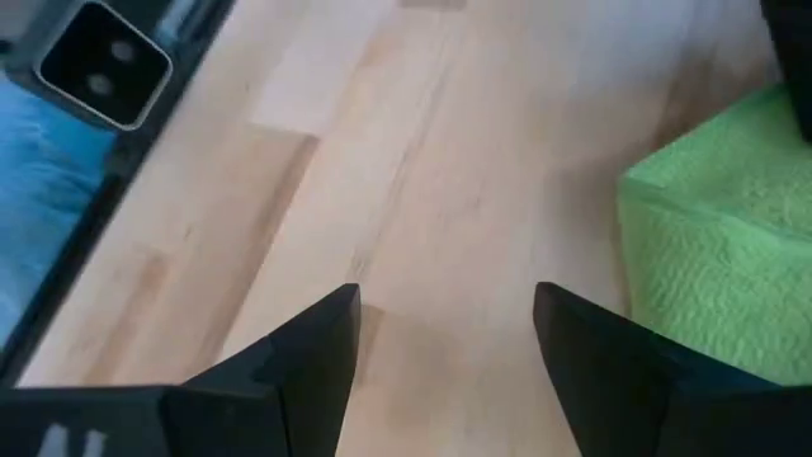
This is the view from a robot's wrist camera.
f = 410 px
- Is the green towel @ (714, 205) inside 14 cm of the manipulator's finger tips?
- yep
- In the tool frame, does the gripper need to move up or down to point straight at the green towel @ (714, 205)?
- up
